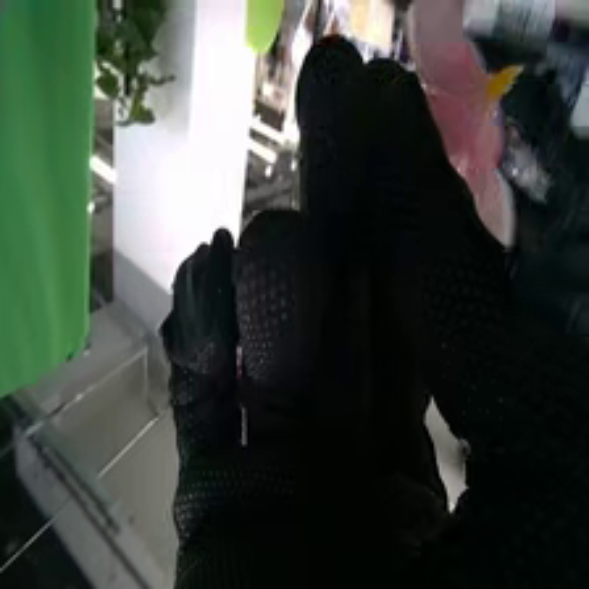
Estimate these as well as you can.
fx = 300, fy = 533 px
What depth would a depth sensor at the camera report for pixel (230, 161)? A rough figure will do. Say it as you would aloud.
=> Two hundred eighty-five centimetres
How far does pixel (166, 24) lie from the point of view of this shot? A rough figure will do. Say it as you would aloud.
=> Two hundred sixty-three centimetres
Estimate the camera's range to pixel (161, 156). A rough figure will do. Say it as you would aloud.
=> Two hundred eighty-eight centimetres
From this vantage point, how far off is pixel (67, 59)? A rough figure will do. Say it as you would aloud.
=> One hundred ten centimetres
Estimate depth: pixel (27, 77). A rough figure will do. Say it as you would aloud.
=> One hundred two centimetres
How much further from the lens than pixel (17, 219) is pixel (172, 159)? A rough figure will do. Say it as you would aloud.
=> One hundred eighty centimetres
